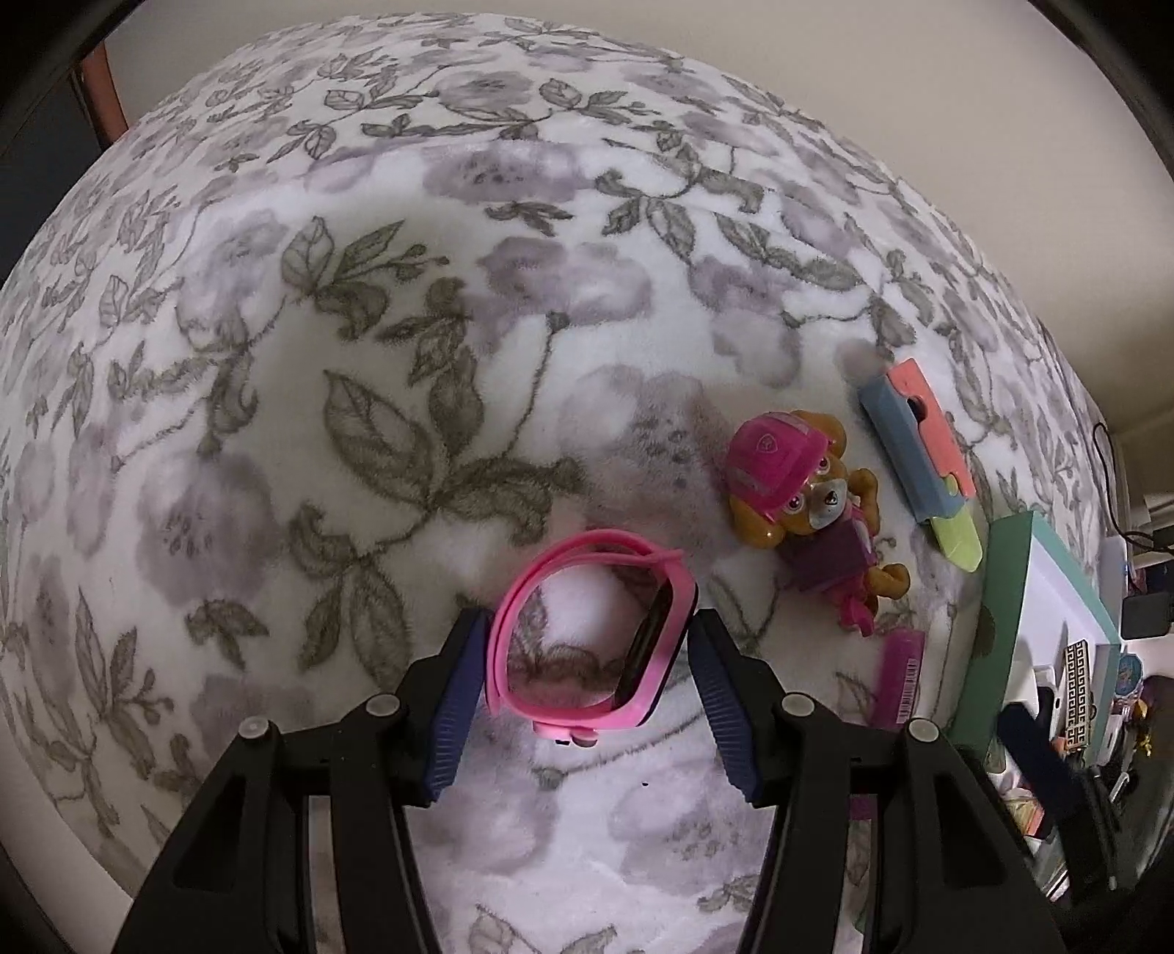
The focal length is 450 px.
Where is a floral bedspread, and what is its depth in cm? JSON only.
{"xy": [409, 303], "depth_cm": 14.5}
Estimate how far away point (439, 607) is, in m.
0.125
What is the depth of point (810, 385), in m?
0.166
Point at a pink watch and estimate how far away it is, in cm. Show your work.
Location: (658, 637)
Edge pixels: (502, 602), (671, 666)
Apparent span = √((671 − 502)² + (666 − 602)²) = 181 px
Actual span ≈ 4.8 cm
Distance from the camera = focal length × actual span ÷ apparent span = 450 × 4.8 ÷ 181 = 11.9 cm
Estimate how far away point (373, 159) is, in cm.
14.9
